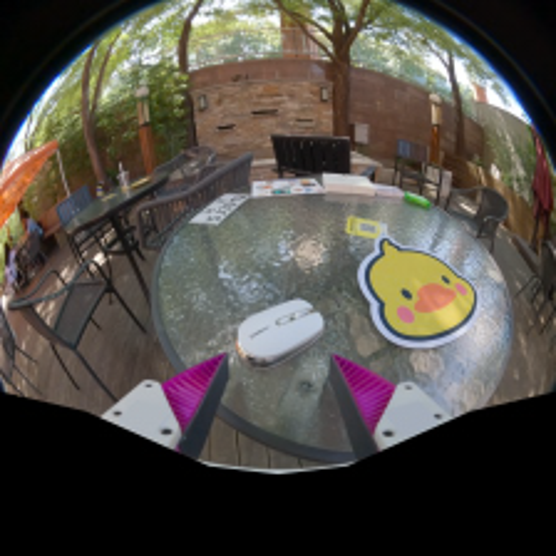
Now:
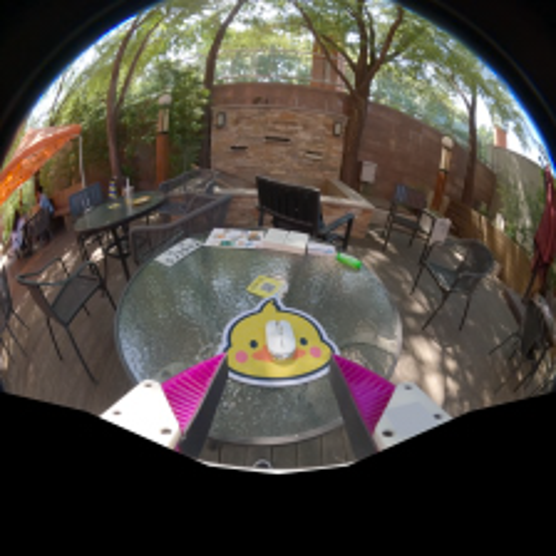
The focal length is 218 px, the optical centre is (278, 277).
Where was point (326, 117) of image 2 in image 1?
[311, 85]
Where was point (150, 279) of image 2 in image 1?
[191, 245]
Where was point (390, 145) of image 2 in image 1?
[379, 105]
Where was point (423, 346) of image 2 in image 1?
hidden
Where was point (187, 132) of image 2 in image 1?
[170, 120]
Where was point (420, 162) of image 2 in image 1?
[410, 119]
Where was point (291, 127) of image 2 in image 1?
[277, 98]
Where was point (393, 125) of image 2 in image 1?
[378, 86]
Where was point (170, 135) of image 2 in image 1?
[152, 126]
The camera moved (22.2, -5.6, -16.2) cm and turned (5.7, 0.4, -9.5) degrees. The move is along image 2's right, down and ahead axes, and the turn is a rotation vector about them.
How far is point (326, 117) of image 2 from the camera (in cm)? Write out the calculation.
Match in image 1: (311, 85)
Lens distortion: too large to triangulate
Depth ≈ 329.2 cm
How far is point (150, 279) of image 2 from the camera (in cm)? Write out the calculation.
Match in image 1: (191, 245)
Lens distortion: too large to triangulate
Depth ≈ 56.2 cm
